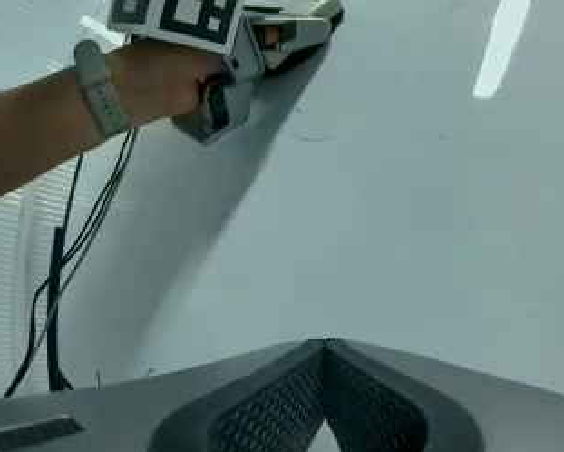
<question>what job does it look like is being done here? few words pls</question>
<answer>wiping a whiteboard</answer>
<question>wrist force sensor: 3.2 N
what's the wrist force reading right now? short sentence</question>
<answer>The wrist force sensor reads 3.2 N.</answer>
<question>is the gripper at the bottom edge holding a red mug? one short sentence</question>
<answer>No, there's no mug in its fingers.</answer>
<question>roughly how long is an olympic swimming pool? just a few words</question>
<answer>50 metres long</answer>
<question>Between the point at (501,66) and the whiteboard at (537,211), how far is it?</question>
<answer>Just about 13 centimetres.</answer>
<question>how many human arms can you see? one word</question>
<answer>One</answer>
